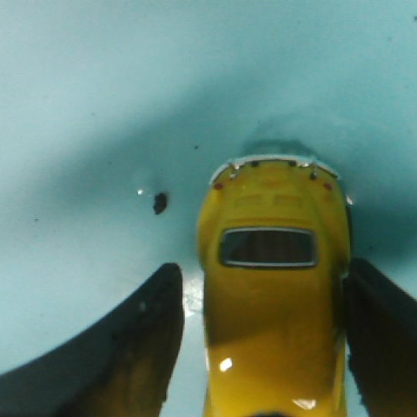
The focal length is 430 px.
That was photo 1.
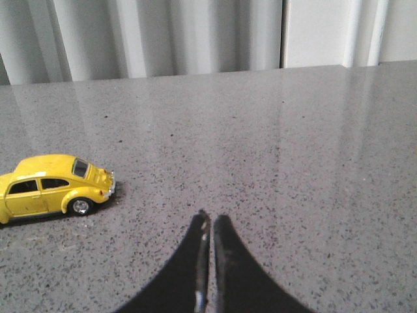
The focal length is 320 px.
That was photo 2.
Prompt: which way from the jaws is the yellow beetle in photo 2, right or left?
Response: left

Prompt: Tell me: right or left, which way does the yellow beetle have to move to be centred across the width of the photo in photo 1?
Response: left

